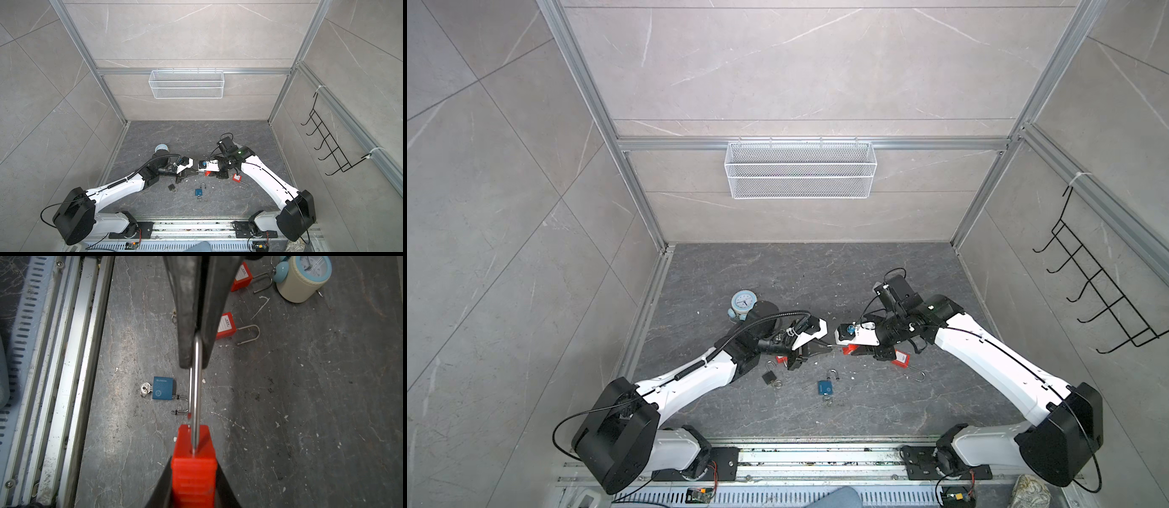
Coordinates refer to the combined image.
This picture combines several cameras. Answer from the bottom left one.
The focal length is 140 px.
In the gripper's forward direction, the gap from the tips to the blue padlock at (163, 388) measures 6.1 in.
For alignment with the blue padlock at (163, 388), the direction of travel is left.
